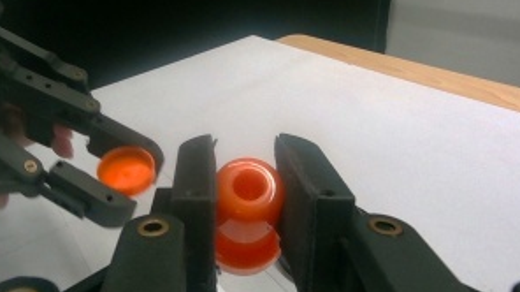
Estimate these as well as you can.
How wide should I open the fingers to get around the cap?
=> A grasp on the cap requires a jaw opening of about 0.027 metres.
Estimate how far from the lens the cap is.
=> From the lens, the cap is about 0.179 metres away.
